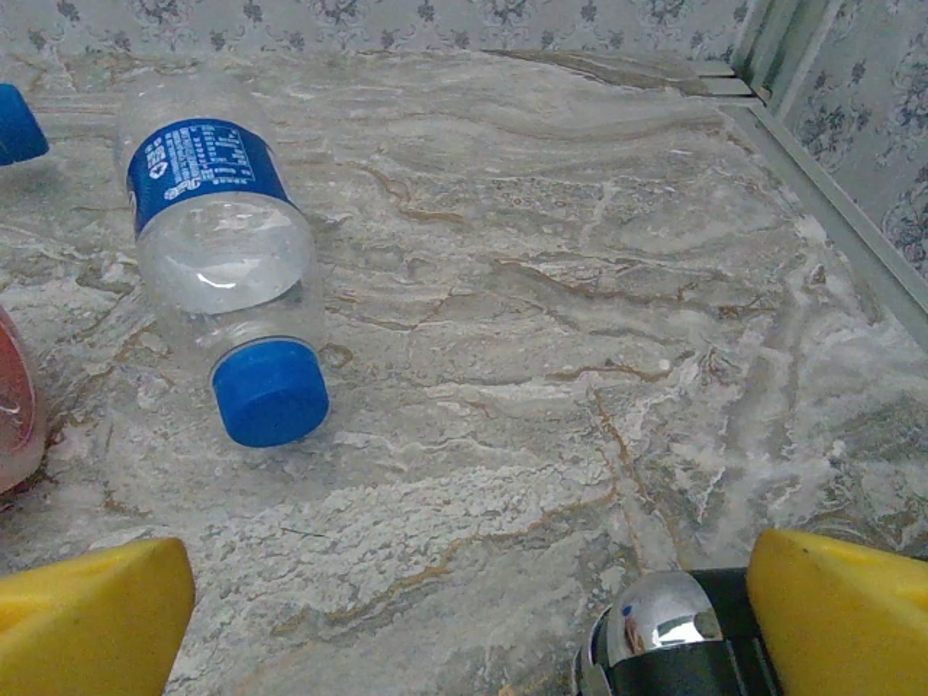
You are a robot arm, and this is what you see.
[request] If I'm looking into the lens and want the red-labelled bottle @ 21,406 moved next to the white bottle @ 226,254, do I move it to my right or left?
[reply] left
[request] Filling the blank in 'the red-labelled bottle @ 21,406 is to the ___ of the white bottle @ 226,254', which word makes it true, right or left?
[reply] left
